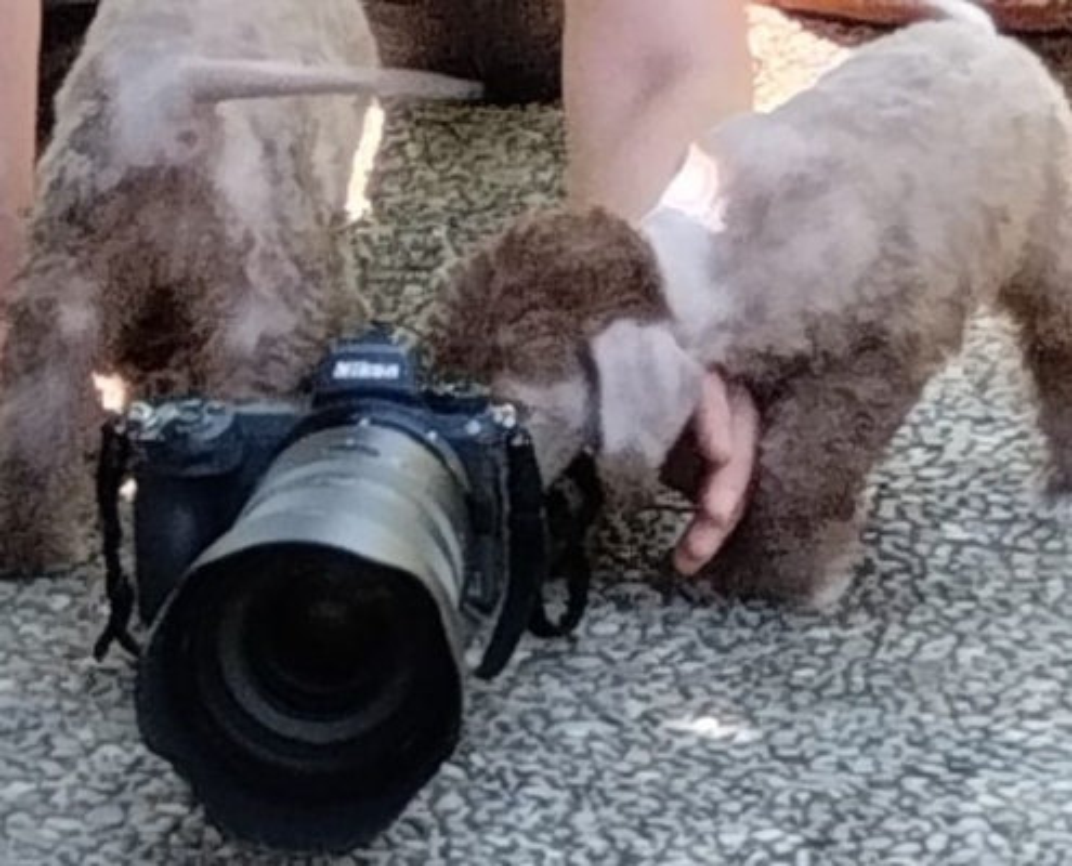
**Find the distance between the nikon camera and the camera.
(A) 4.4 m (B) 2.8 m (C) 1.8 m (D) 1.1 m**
D

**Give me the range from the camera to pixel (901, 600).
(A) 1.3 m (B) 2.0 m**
A

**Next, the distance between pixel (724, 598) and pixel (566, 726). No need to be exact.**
0.1 m

